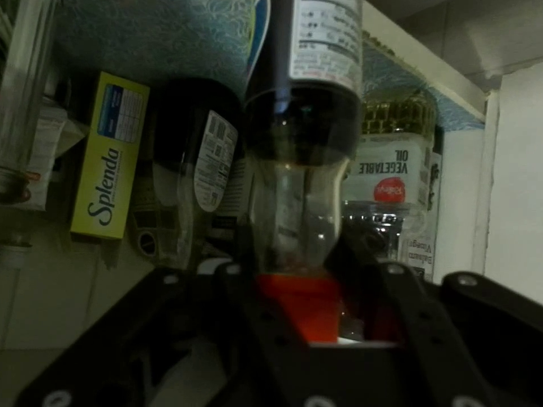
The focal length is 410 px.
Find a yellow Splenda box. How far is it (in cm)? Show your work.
Position in the image: (121, 98)
Edges: (96, 236), (124, 79)
Span in pixels = sqrt((124 - 96)^2 + (236 - 79)^2) = 159 px
Real span: about 14.4 cm
Depth = focal length * real span / span in pixels = 410 * 14.4 / 159 = 37.1 cm
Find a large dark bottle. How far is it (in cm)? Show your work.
Position in the image: (304, 82)
Edges: (246, 136), (358, 137)
Span in pixels = sqrt((358 - 246)^2 + (137 - 136)^2) = 112 px
Real span: about 4.0 cm
Depth = focal length * real span / span in pixels = 410 * 4.0 / 112 = 14.6 cm
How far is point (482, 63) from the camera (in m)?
0.371
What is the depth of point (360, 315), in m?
0.141
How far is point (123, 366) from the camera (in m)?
0.088
